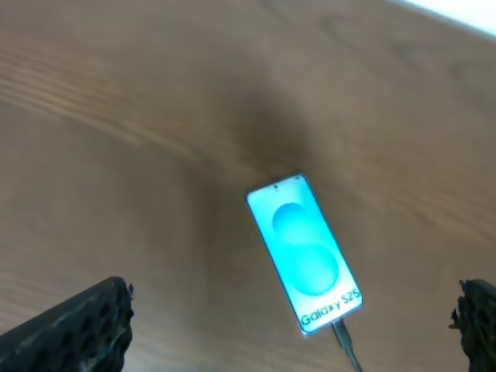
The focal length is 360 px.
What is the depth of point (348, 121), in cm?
43.7
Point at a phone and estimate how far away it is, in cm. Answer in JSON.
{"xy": [314, 272], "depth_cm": 34.8}
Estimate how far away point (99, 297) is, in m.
0.08
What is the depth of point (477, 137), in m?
0.48
